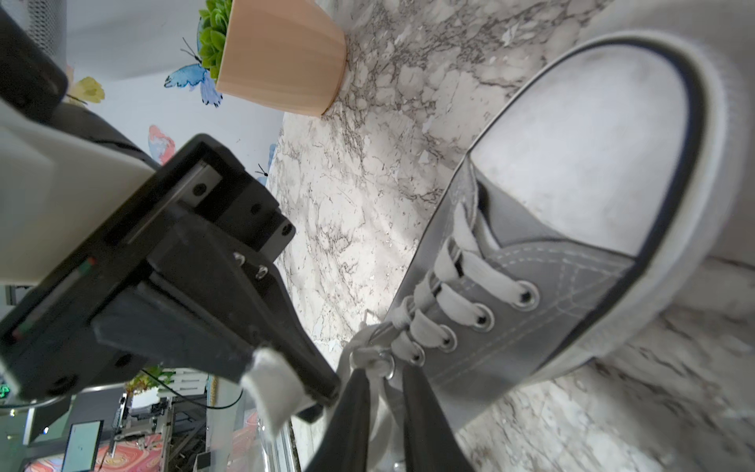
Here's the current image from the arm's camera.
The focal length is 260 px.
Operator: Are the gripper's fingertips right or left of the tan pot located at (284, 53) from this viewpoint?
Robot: right
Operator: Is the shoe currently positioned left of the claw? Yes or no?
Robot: no
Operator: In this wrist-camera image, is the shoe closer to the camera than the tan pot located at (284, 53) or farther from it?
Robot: closer
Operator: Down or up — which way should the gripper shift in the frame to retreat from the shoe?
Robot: down
